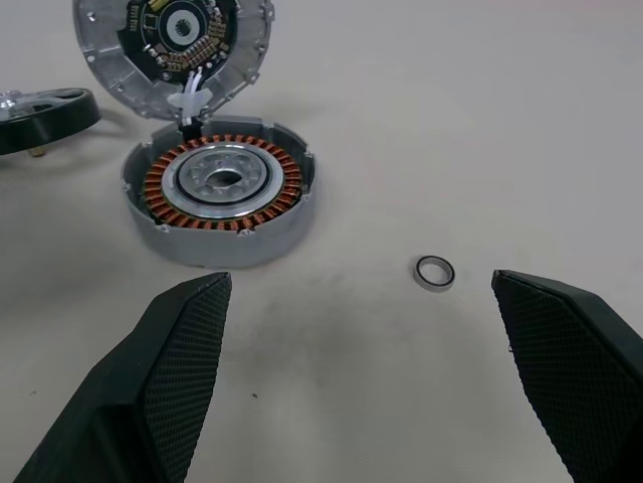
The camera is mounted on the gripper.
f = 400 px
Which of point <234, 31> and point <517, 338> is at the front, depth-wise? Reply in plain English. Between point <234, 31> and point <517, 338>, the one closer to the camera is point <517, 338>.
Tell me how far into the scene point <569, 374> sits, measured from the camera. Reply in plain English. Looking through the camera, point <569, 374> is about 7 centimeters away.
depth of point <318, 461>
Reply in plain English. Point <318, 461> appears at a camera distance of 12 centimeters.
